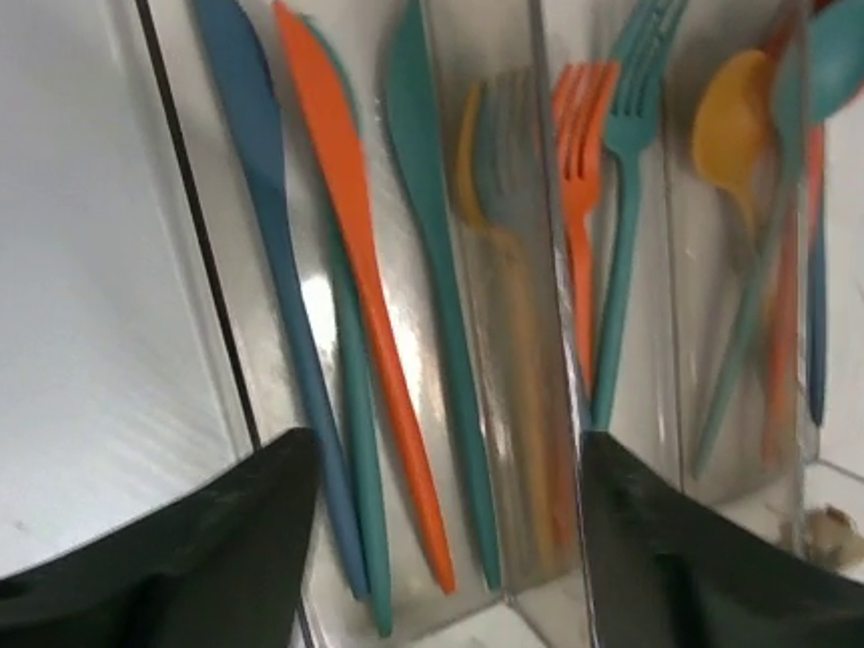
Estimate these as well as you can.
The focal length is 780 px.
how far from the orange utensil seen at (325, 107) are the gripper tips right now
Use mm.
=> 102 millimeters
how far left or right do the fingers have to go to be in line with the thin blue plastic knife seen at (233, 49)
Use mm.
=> Left by 53 millimeters
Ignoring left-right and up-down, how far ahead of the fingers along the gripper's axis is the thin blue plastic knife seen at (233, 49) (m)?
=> 0.099 meters
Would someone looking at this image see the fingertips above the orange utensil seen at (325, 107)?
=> No
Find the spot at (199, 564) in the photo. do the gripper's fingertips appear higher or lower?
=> Higher
